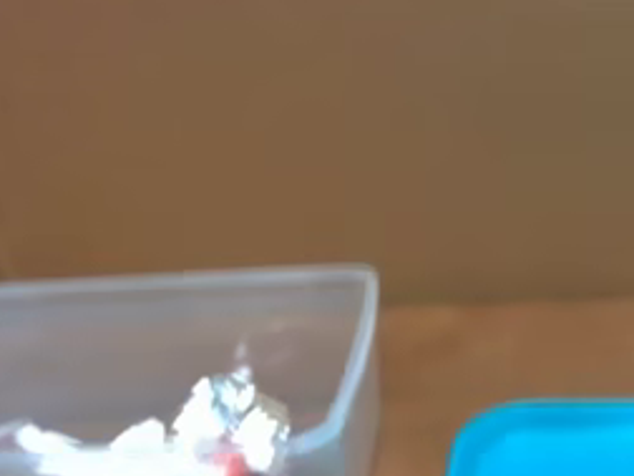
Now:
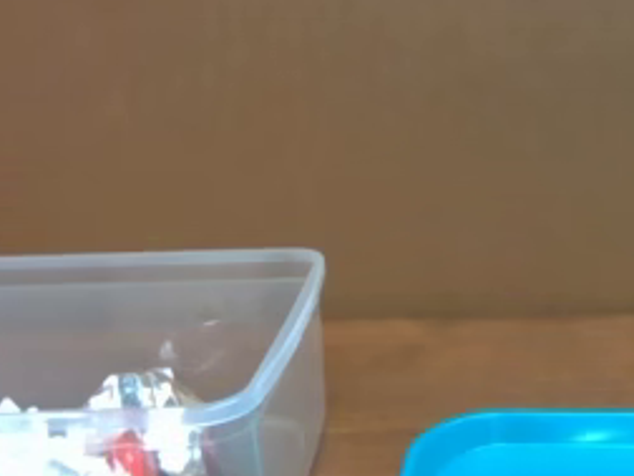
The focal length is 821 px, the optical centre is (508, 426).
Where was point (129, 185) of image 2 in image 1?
[191, 190]
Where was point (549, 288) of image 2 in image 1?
[570, 274]
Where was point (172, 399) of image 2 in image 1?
[255, 401]
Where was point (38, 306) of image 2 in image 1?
[132, 319]
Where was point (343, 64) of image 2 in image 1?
[381, 80]
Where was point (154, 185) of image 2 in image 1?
[214, 190]
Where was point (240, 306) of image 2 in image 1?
[303, 316]
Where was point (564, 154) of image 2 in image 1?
[583, 156]
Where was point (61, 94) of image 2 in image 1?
[128, 112]
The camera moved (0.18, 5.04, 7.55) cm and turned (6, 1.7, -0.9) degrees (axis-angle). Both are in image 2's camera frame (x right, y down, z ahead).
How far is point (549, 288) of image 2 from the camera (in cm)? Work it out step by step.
Match in image 1: (570, 274)
Lens distortion: small
Without the rotation = (570, 274) rotated by (-6, -1.7, 0.9) degrees = (547, 363)
Parallax in y = 363 - 288 = 75 px
Pixels from centre = 363 - 426 = -63 px
Depth = (focal length * move down - pixels from centre * move ahead) / parallax = (821 * 5.04 - (-63) * 7.55) / 75 = (4137.84 - (-475.65)) / 75 = 4613.49 / 75 = 61.5 cm
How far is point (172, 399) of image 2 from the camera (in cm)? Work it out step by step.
Match in image 1: (255, 401)
Lens distortion: small
Without the rotation = (255, 401) rotated by (-6, -1.7, 0.9) degrees = (227, 483)
Parallax in y = 483 - 399 = 84 px
Pixels from centre = 483 - 426 = 57 px
Depth = (focal length * move down - pixels from centre * move ahead) / parallax = (821 * 5.04 - 57 * 7.55) / 84 = (4137.84 - 430.35) / 84 = 3707.49 / 84 = 44.1 cm
